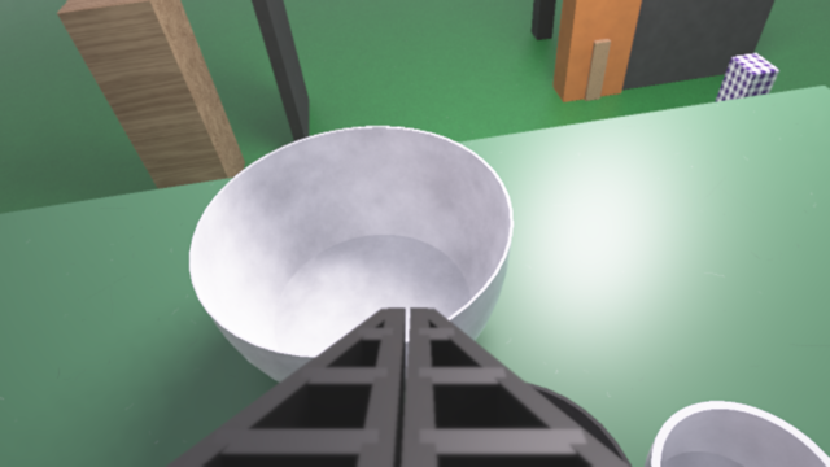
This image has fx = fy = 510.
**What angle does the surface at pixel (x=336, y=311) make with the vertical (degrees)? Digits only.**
90

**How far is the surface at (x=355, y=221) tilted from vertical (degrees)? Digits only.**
30

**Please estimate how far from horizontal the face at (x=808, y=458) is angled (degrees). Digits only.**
89

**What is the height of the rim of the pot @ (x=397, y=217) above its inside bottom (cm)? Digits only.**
11.5

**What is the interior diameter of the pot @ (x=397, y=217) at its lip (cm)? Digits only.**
24.7

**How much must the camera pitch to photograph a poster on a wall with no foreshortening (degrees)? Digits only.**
45

